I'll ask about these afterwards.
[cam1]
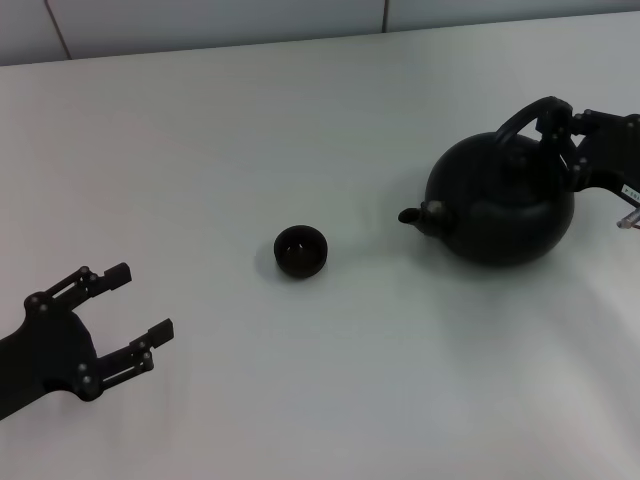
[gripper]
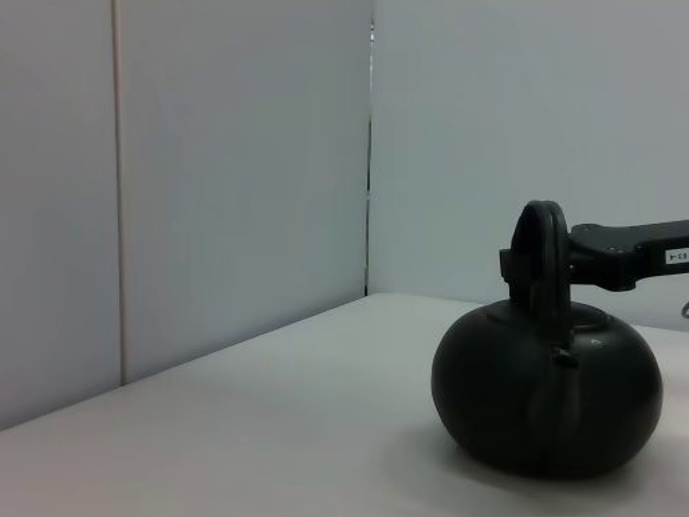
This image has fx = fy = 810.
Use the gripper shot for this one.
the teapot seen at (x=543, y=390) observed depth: 17.1 in
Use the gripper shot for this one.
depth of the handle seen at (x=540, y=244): 18.0 in
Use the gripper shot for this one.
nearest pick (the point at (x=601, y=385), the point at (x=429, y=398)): the point at (x=601, y=385)
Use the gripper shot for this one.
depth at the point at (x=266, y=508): 17.0 in
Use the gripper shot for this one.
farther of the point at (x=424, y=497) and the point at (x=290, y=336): the point at (x=290, y=336)
